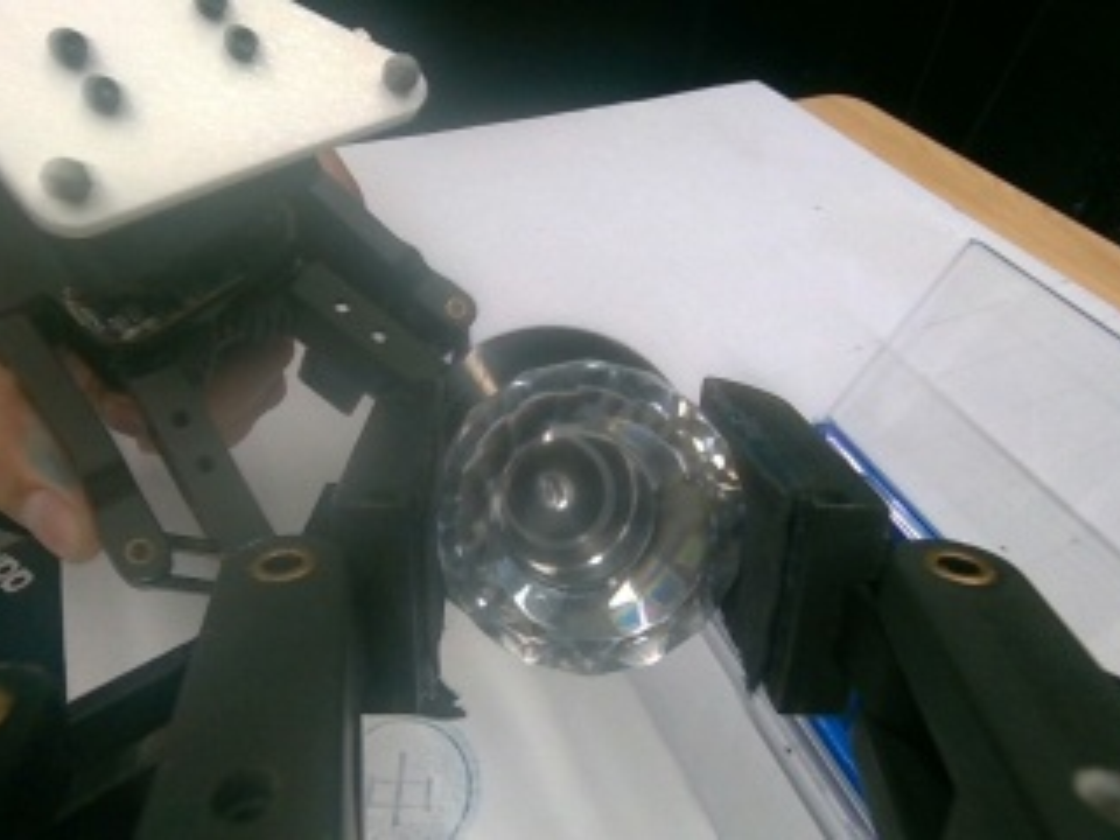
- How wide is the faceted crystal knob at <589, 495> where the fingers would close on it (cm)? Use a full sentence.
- The real-world width of the faceted crystal knob at <589, 495> is close to 3.3 cm.
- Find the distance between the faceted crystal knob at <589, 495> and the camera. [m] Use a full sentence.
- The distance between the lens and the faceted crystal knob at <589, 495> is 0.087 m.
